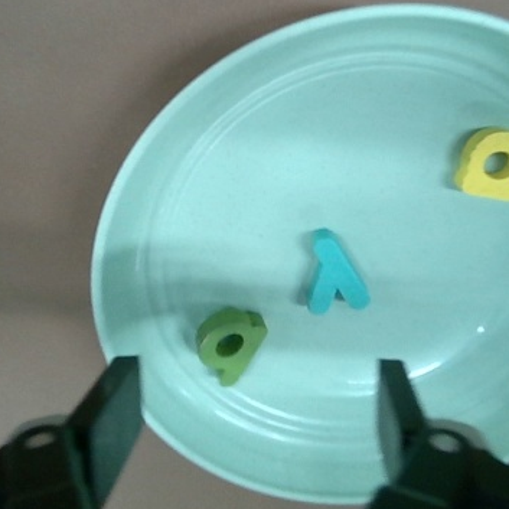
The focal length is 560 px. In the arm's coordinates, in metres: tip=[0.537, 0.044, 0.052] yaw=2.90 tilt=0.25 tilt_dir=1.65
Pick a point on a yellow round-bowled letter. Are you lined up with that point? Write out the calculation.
Yellow round-bowled letter: at (495, 165)
Going straight down, the gripper lands at: (258, 289)
Error right in the picture ≈ 0.086 m
Error up in the picture ≈ 0.048 m
Picture right, in the arm's axes = (cos(yaw), sin(yaw)) = (cos(2.90), sin(2.90)) = (-0.971, 0.239)
Picture up, in the arm's axes = (-sin(yaw), cos(yaw)) = (-0.239, -0.971)
Move = error right × picture right + error up × picture up = 0.086 × (-0.971, 0.239) + 0.048 × (-0.239, -0.971) = (-0.095, -0.026) m
Goal = tip + move = (0.537, 0.044) + (-0.095, -0.026) = (0.442, 0.018) m
Distance to move = √((-0.095)² + (-0.026)²) = 0.098 m
Lined up (within 0.02 m)? 0.098 ≥ 0.02, so no
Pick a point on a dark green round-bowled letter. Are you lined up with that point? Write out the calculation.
Dark green round-bowled letter: at (231, 345)
Going straight down, the gripper lands at: (258, 289)
Error right in the picture ≈ -0.011 m
Error up in the picture ≈ -0.024 m
Picture right, in the arm's axes = (cos(yaw), sin(yaw)) = (cos(2.90), sin(2.90)) = (-0.971, 0.239)
Picture up, in the arm's axes = (-sin(yaw), cos(yaw)) = (-0.239, -0.971)
Move = error right × picture right + error up × picture up = -0.011 × (-0.971, 0.239) + (-0.024) × (-0.239, -0.971) = (0.016, 0.021) m
Goal = tip + move = (0.537, 0.044) + (0.016, 0.021) = (0.553, 0.065) m
Distance to move = √(0.016² + 0.021²) = 0.026 m
Lined up (within 0.02 m)? 0.026 ≥ 0.02, so no
